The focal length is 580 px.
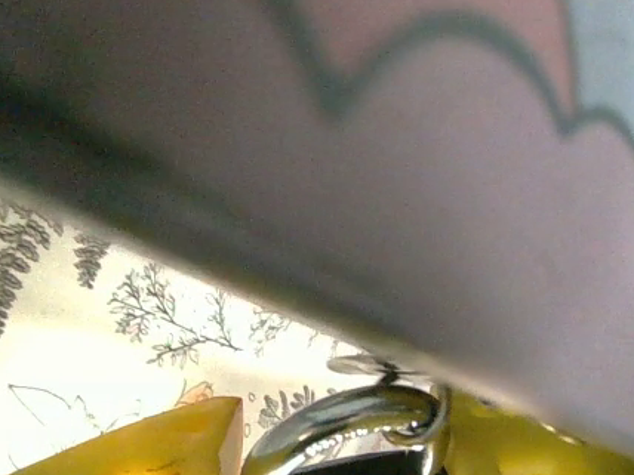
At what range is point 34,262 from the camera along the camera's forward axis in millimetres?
104

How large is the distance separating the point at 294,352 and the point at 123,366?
0.08 meters

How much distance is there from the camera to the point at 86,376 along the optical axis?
12.2 cm

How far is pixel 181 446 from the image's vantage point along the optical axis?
0.07 m

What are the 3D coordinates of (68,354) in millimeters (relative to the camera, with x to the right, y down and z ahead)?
(-49, 23, 116)

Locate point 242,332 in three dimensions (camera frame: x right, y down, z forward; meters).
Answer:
(-0.022, 0.028, 0.173)

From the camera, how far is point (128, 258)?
12.3cm

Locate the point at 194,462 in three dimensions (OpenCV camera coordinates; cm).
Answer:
(-1.5, 2.7, 7.1)

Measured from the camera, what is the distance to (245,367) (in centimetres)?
18.0

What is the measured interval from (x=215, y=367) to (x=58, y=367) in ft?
0.18

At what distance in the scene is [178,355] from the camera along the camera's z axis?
0.486ft

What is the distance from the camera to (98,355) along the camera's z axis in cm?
12.4

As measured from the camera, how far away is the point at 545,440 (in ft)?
0.24

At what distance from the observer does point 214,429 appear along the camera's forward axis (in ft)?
0.26

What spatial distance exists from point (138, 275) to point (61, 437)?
1.41 inches

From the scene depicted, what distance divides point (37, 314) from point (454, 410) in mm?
76
